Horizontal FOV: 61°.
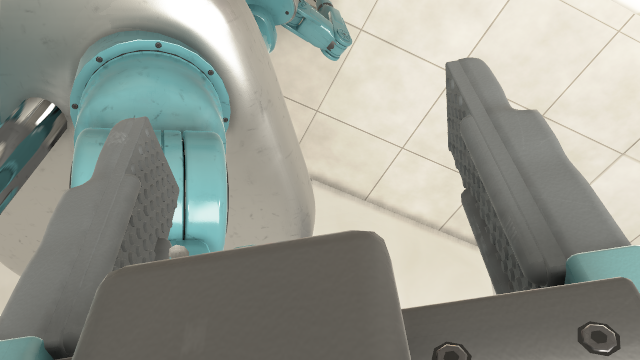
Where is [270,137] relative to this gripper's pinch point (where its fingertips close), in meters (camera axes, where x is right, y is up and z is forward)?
(-0.050, 0.033, 0.443)

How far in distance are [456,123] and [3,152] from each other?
19.79 inches

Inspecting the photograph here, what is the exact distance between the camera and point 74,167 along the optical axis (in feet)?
1.223

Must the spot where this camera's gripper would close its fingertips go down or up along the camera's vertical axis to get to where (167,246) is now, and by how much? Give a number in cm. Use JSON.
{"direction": "down", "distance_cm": 3.2}

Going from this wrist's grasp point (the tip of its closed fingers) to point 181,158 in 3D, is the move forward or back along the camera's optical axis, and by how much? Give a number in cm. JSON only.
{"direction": "forward", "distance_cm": 23.8}

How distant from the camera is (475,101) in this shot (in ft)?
0.420

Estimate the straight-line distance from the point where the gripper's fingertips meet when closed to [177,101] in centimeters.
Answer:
33.6

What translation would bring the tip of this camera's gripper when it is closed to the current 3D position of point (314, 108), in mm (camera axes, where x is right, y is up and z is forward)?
(-12, 206, 1515)

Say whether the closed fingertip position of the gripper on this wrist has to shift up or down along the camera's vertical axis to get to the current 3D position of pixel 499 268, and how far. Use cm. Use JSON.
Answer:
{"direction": "down", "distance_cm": 3.4}

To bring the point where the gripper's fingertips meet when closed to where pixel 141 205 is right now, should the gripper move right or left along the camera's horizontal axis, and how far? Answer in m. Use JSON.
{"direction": "left", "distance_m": 0.040}

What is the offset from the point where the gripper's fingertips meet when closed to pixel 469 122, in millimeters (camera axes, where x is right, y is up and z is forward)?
(39, -1, -35)

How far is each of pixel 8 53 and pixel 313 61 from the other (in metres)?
1.080

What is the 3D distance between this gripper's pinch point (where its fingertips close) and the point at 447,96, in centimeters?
4.2

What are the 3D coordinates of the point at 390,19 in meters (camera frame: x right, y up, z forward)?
(0.190, 0.432, 1.460)

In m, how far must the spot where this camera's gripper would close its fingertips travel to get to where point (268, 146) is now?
0.452

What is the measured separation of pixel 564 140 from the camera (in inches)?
65.15

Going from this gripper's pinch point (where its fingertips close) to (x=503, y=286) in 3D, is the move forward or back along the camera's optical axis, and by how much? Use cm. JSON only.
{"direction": "back", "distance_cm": 4.4}

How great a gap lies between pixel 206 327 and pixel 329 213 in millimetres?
1730

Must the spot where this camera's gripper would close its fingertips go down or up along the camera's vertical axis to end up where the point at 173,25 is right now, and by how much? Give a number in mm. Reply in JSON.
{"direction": "up", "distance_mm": 130}

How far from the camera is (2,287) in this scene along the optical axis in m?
1.181
